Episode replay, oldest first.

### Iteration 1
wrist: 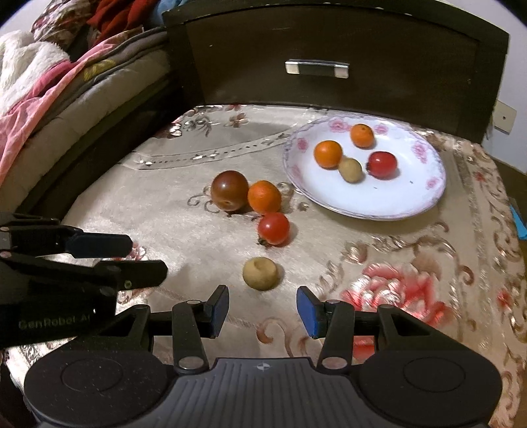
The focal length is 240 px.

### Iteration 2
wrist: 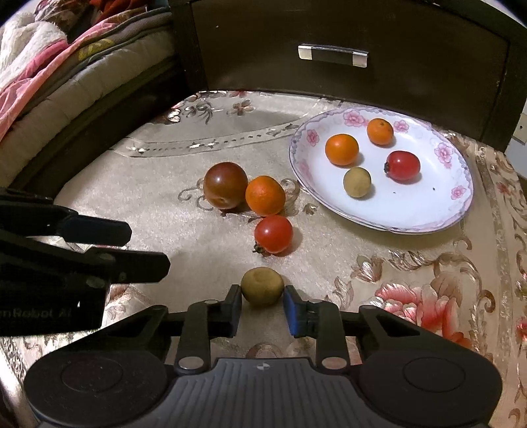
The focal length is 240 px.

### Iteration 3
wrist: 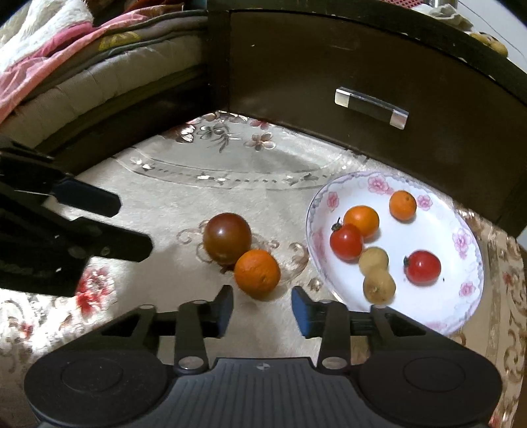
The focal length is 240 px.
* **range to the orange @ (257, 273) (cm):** 16.8
